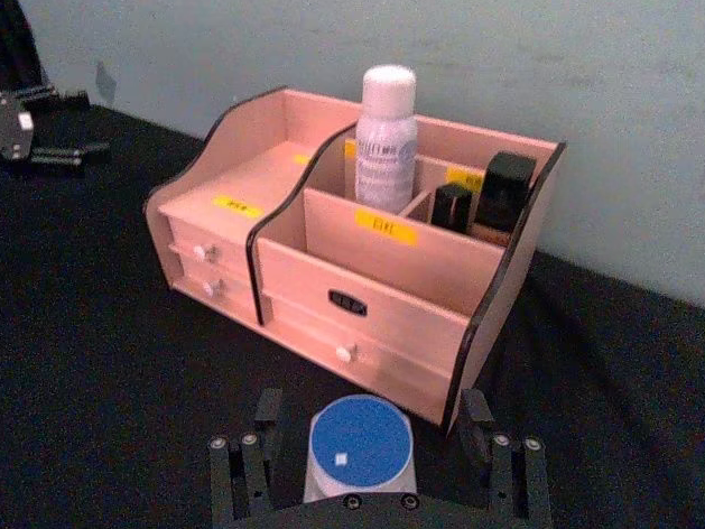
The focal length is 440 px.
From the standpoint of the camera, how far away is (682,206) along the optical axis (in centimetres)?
37.3

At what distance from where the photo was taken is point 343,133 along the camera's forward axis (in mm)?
370

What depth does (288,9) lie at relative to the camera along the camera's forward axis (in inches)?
19.62

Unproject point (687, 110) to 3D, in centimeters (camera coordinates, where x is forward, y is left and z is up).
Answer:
(33.9, -26.0, 12.0)

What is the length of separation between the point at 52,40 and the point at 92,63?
0.12 meters

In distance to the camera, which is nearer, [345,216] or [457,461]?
[457,461]

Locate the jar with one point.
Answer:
[361,446]

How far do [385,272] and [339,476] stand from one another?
0.17m

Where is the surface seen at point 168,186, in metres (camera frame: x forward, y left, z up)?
(0.370, 0.155, 0.066)

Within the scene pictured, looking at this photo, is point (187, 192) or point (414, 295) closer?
point (414, 295)

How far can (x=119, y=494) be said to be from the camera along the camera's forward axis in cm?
26.8

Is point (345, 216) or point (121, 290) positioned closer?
point (345, 216)

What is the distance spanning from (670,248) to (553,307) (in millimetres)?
122

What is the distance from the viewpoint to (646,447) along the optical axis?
28.8 cm

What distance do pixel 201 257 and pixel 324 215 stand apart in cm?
10.8

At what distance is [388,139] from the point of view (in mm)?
301

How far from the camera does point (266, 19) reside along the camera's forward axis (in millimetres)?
523

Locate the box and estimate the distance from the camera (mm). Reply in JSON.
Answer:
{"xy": [365, 284], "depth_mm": 280}

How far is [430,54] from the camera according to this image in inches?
17.01
